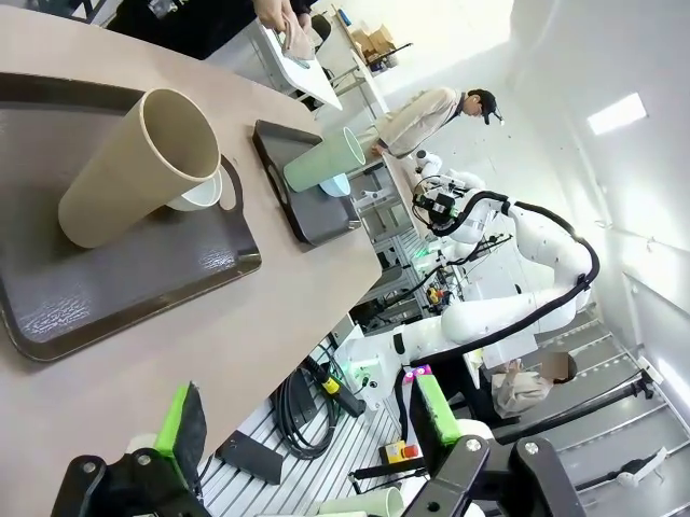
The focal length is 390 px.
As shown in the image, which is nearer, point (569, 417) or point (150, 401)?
point (150, 401)

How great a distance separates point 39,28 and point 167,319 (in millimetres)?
413

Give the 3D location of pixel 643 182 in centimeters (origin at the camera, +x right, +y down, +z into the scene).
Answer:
(245.3, -67.6, 240.4)

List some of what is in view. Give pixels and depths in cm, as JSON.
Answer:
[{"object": "tan cup", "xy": [135, 166], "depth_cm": 24.6}]

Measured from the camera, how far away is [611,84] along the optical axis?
213.3cm

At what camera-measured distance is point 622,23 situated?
153.2 centimetres

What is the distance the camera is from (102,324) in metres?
0.312

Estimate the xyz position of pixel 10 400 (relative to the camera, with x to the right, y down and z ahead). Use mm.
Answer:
(-252, 103, 212)

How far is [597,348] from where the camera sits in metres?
4.236

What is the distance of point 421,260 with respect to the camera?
2702 millimetres

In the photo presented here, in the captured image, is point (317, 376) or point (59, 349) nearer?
point (59, 349)

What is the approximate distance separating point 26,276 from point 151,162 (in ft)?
0.530

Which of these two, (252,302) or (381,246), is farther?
(381,246)

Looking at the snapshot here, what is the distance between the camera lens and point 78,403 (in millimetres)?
269

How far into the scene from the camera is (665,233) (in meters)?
2.325

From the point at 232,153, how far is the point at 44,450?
0.560 metres

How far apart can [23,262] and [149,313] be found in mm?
137

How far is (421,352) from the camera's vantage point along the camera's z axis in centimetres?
100.8
